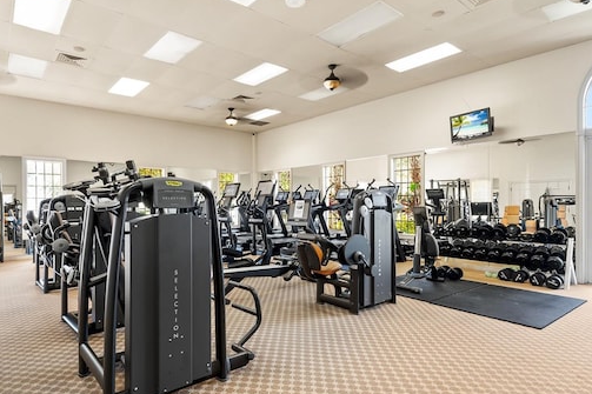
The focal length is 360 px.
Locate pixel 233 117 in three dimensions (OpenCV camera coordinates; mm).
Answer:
(-1702, -2163, 9651)

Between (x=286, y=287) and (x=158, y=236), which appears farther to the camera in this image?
(x=286, y=287)

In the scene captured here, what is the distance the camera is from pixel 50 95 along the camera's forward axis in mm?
7936

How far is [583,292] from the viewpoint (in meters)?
5.21

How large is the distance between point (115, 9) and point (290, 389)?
190 inches

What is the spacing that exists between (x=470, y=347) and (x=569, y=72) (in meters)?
5.01

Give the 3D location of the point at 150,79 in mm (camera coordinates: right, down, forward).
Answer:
(-2905, -2335, 7012)

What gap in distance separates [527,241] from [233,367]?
5.44m

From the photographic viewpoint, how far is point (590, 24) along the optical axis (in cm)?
515

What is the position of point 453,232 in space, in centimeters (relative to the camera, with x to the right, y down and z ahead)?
(288, 65, 672)

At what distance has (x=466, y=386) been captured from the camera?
2554 mm

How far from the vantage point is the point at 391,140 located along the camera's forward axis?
8.38m

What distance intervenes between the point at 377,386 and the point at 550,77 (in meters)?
5.98

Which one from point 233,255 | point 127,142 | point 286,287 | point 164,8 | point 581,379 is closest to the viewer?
point 581,379

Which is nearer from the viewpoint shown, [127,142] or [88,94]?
[88,94]

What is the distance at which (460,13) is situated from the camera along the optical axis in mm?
4859

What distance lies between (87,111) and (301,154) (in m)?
5.83

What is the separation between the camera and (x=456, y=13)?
4856mm

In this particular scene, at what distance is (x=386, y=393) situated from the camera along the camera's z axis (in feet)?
7.99

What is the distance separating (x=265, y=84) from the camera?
751 centimetres

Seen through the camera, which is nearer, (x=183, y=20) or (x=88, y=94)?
(x=183, y=20)

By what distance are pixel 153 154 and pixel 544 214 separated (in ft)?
30.0

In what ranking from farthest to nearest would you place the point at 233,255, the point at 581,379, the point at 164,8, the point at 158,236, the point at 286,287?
the point at 233,255, the point at 286,287, the point at 164,8, the point at 581,379, the point at 158,236
